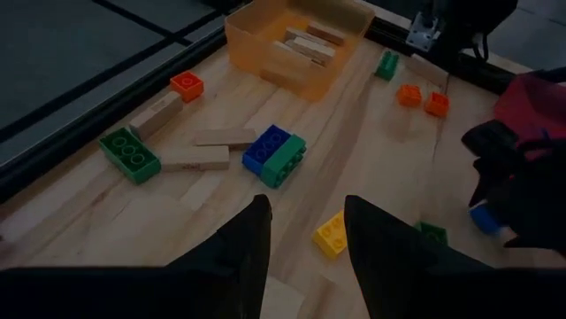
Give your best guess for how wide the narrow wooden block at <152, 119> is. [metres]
~0.026 meters.
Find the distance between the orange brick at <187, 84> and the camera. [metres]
~0.386 meters.
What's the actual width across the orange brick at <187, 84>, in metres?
~0.039 meters.
